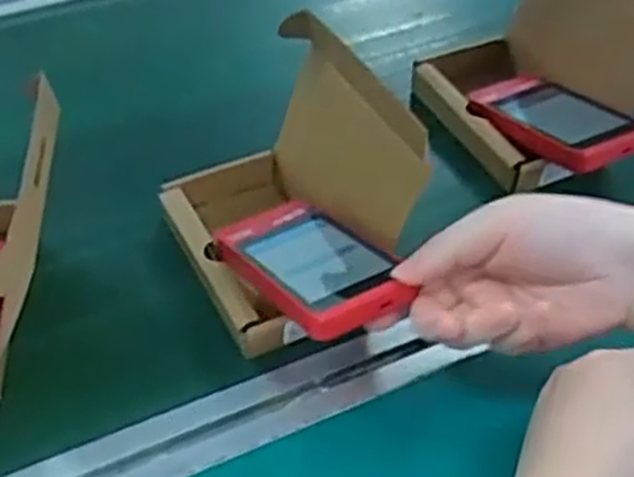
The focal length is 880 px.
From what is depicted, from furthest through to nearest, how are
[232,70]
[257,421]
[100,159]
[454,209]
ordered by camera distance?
[232,70] > [100,159] > [454,209] > [257,421]

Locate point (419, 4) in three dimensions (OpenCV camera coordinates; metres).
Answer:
(0.087, -0.198, 0.754)

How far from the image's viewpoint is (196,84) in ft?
2.36

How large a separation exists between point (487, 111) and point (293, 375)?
0.24 m

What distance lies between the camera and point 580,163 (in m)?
0.55

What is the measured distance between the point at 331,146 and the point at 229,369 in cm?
14.2

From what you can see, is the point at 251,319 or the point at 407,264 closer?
the point at 407,264

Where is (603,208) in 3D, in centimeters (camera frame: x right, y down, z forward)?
(13.6, -1.4, 42.0)

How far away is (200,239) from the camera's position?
0.53 metres

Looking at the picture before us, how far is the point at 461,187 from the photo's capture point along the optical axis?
59.5cm

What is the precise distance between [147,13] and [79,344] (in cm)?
33.9

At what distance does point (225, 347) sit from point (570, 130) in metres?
0.29

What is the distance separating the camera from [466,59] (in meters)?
0.66

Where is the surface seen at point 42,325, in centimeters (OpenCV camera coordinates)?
(-15.8, 5.0, 50.8)

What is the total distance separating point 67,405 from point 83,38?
343 mm

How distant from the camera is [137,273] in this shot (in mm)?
541

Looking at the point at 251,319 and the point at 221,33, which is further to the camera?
the point at 221,33

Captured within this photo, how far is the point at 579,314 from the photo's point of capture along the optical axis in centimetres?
41.7

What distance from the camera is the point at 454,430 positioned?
0.46m

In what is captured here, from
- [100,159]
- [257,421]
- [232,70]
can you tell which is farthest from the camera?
[232,70]

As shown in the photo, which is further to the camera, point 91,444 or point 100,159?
point 100,159

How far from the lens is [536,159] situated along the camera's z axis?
1.876ft

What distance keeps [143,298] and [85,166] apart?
0.531ft
